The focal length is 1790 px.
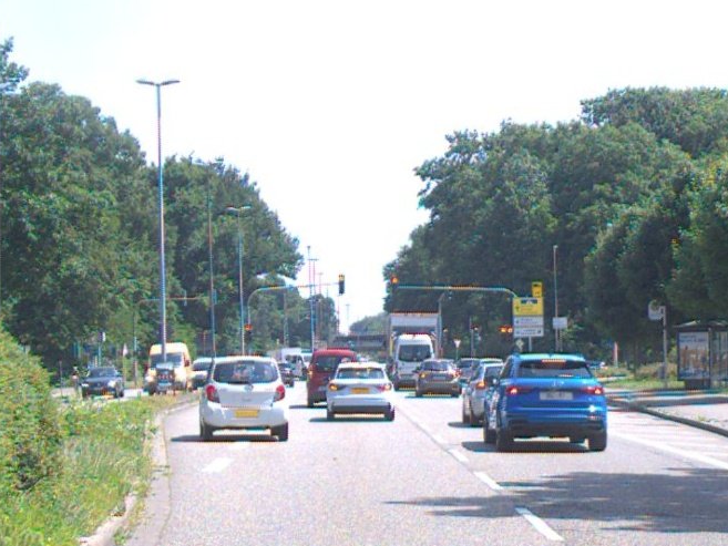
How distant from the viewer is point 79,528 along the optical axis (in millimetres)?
13385

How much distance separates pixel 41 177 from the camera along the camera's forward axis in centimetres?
8009

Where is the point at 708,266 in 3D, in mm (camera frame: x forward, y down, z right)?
(55066, -186, 10621)

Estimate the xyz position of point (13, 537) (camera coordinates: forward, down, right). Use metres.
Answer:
(10.05, 1.42, -1.97)

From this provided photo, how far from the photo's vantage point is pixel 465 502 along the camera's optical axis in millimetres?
18797

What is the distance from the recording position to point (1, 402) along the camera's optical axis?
41.5 feet

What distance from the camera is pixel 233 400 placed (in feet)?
107

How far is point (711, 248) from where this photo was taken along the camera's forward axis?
54.8 meters

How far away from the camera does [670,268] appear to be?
69.0 meters

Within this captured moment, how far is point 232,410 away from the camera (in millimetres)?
32592

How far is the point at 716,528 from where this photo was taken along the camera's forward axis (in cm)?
1623
